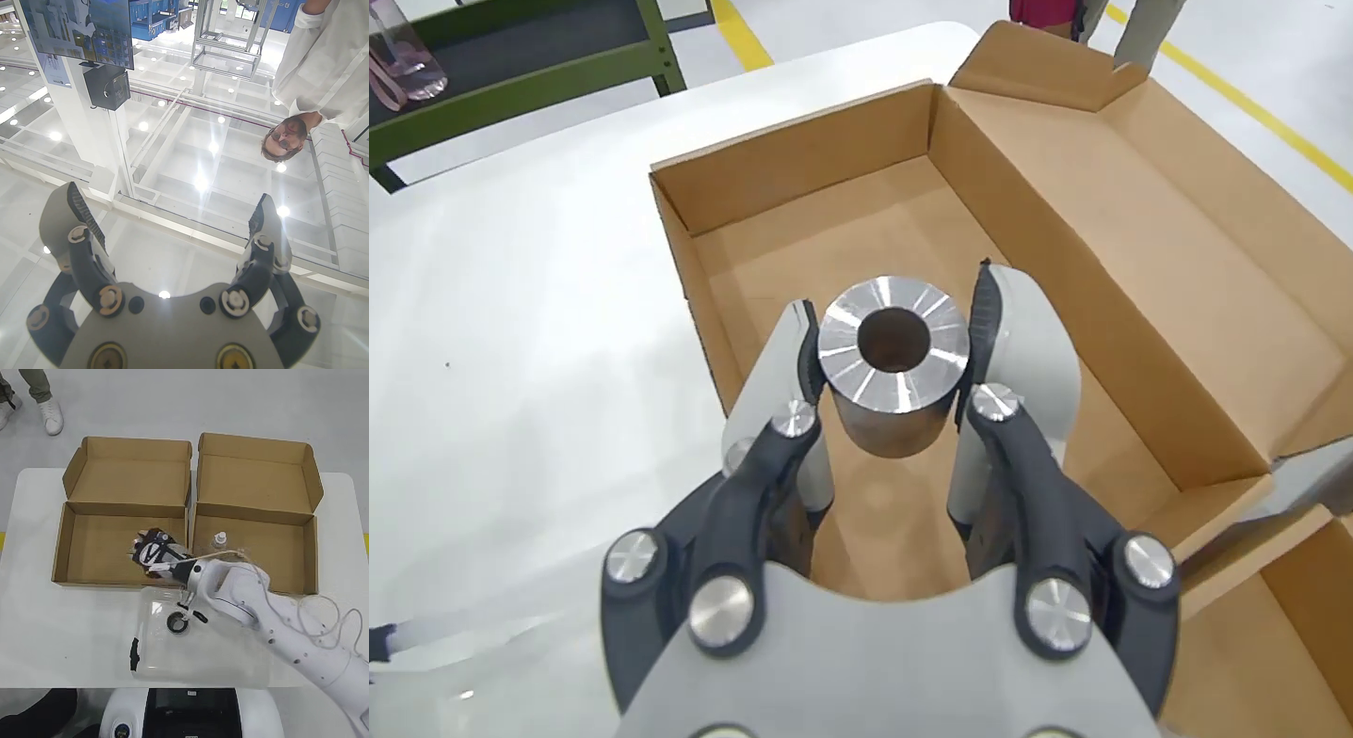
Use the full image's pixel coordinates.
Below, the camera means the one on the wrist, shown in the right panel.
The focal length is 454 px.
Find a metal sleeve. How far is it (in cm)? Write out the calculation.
Location: (848, 373)
Endpoints: (829, 386), (968, 344)
Apparent size = sqrt((968 - 829)^2 + (386 - 344)^2) = 145 px
True size ≈ 3.5 cm
Depth = focal length * true size / apparent size = 454 * 3.5 / 145 = 11.0 cm
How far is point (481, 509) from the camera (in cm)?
24.4
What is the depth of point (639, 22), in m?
0.821
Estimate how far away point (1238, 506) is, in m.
0.186
